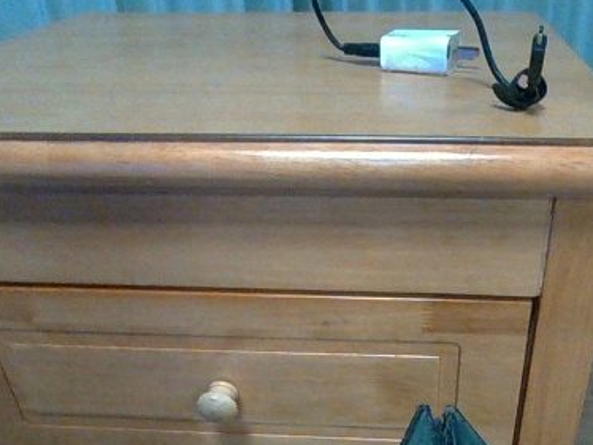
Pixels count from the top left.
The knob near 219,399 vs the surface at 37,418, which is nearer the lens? The knob near 219,399
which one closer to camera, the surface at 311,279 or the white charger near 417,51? The surface at 311,279
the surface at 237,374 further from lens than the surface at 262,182 Yes
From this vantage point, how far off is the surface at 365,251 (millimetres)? About 333 mm
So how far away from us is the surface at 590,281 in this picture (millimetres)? About 317 mm
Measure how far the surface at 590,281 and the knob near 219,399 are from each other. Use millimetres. About 223 mm
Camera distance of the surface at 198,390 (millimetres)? About 400 mm
